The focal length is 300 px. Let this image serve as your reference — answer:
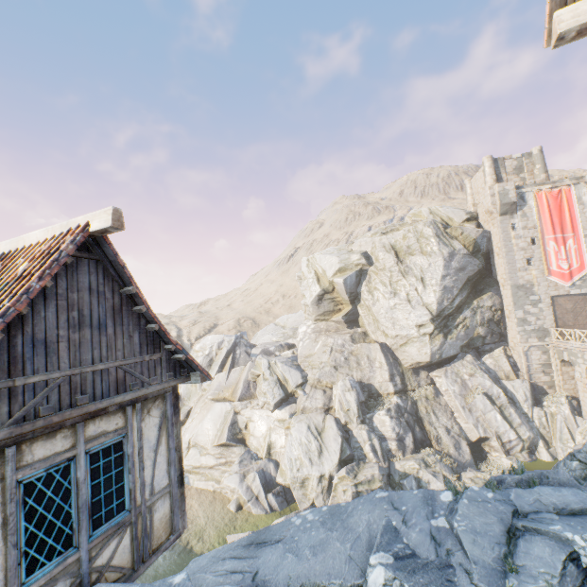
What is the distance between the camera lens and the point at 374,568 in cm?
436

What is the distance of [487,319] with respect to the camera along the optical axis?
2896cm

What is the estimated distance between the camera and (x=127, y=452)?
5.30 m

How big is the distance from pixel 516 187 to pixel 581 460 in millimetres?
27503

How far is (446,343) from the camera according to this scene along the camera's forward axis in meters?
27.9

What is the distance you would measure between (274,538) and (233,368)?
91.3 feet

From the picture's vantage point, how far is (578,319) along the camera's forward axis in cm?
2657

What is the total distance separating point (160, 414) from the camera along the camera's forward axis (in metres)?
6.06

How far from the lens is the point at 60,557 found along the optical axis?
419cm

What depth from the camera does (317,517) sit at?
621 centimetres

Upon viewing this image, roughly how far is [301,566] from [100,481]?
3.49 m

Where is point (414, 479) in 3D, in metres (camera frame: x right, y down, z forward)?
(8.36, 12.87, 20.90)

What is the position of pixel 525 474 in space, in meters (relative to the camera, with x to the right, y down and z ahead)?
(5.11, 4.00, 6.68)

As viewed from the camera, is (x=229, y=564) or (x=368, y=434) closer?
(x=229, y=564)

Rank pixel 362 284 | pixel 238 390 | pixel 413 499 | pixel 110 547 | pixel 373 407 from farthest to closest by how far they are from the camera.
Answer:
pixel 362 284, pixel 238 390, pixel 373 407, pixel 413 499, pixel 110 547

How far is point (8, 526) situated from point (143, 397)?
7.48ft

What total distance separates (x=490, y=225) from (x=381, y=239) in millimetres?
10412

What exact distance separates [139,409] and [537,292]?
108ft

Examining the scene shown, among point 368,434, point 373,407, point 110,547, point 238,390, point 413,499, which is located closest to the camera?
point 110,547

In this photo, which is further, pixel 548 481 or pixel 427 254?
pixel 427 254

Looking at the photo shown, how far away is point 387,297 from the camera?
30778 mm

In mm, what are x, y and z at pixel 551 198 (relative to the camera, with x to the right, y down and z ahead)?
(23114, -8539, 27219)
